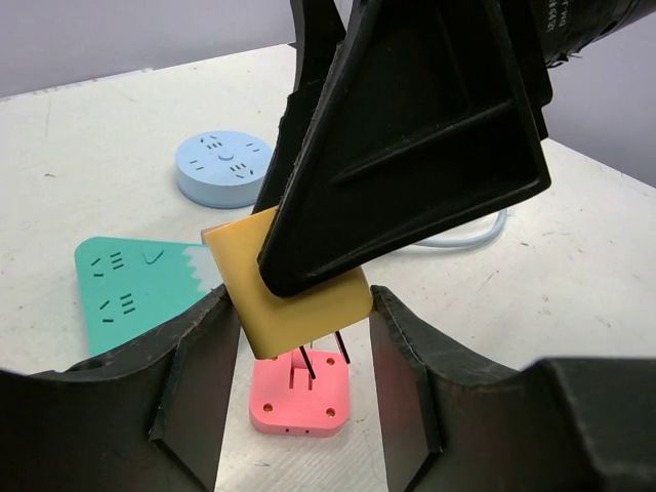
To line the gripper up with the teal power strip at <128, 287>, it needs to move 12.7 cm left.
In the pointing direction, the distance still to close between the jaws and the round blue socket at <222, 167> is 23.2 cm.
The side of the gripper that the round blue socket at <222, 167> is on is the left.
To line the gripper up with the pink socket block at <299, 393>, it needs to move 0.8 cm left.
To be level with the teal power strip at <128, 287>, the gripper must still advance 7.2 cm.
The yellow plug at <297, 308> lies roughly 3.0 cm from the fingertips.
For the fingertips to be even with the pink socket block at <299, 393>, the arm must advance 1.1 cm.
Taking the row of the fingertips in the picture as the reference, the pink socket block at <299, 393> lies below it.
